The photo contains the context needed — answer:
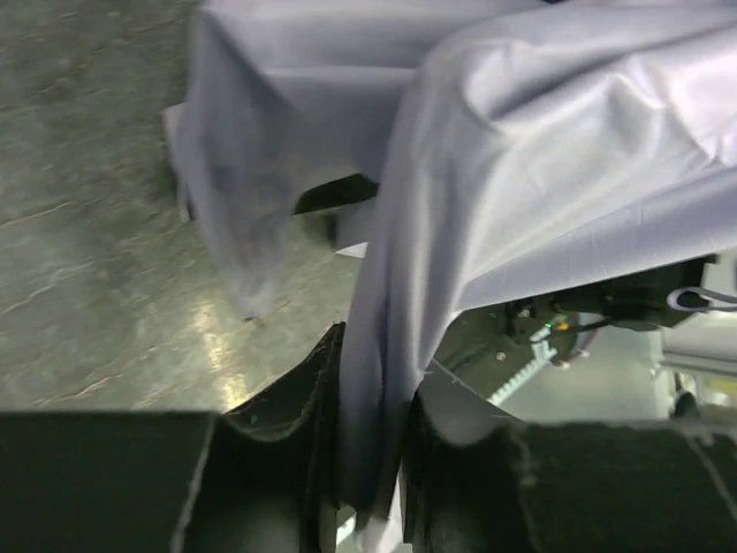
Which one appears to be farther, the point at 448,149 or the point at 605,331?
the point at 605,331

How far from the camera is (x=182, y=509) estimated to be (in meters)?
0.031

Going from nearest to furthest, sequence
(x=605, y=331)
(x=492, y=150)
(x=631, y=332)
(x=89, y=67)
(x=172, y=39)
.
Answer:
(x=492, y=150)
(x=89, y=67)
(x=172, y=39)
(x=605, y=331)
(x=631, y=332)

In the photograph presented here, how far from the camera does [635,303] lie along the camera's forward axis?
1.387 feet

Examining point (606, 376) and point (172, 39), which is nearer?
point (172, 39)

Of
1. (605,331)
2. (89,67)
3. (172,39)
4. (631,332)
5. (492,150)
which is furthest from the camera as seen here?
(631,332)

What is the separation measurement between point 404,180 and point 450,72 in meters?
0.026

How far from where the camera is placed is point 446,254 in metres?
0.103

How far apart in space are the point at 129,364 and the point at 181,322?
3.6 centimetres

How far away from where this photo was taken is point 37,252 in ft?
0.742

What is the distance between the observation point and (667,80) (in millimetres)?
108

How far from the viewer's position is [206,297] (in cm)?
28.1

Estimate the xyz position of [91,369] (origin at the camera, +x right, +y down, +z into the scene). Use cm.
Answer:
(-15.4, 5.0, 24.3)

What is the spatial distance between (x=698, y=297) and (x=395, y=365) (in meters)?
0.412

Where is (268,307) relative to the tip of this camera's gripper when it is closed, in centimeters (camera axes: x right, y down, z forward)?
(-7.1, 0.0, 15.9)

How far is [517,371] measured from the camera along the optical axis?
492mm

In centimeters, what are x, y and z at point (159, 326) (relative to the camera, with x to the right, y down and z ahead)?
(-12.7, 2.9, 26.4)

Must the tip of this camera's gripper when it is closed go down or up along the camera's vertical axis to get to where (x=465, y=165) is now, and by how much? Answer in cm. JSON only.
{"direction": "up", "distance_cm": 4.5}

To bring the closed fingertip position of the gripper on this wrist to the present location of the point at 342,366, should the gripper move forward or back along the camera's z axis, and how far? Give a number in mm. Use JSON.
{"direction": "back", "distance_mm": 44}

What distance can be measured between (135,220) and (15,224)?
0.054m

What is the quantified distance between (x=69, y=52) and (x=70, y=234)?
9.4 centimetres

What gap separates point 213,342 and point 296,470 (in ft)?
0.822

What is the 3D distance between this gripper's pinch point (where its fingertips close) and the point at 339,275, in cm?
19.8

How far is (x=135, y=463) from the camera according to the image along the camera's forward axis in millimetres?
32

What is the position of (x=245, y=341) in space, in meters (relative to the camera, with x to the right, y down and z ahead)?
(-0.086, 0.042, 0.298)

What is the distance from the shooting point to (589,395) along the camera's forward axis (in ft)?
1.979

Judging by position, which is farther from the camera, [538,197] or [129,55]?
[129,55]
